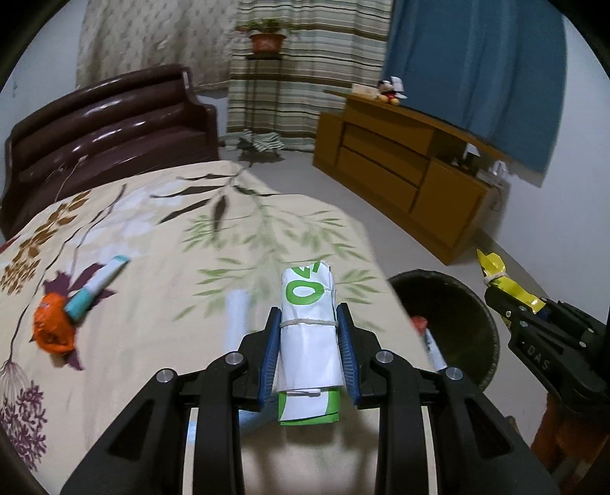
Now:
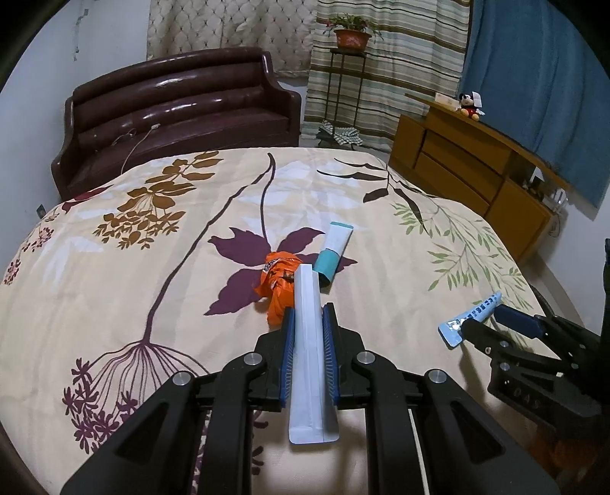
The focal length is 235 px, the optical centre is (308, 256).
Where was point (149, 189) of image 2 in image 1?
[32, 239]
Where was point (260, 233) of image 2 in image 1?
[69, 273]
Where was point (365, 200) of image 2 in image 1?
[163, 220]
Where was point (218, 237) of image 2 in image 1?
[46, 280]
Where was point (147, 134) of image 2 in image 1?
[75, 168]
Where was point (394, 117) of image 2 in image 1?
[315, 115]
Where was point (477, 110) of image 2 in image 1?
[397, 95]
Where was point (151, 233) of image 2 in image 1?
[22, 281]
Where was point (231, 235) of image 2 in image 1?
[54, 277]
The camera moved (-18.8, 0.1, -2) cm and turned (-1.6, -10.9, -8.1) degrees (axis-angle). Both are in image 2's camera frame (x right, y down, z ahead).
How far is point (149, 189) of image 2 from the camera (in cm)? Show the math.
Match in image 1: (32, 239)
Lens distortion: too large to triangulate
Depth by eye ≈ 28.1 cm
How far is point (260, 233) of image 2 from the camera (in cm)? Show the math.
Match in image 1: (69, 273)
Lens distortion: too large to triangulate
Depth by eye ≈ 22.4 cm
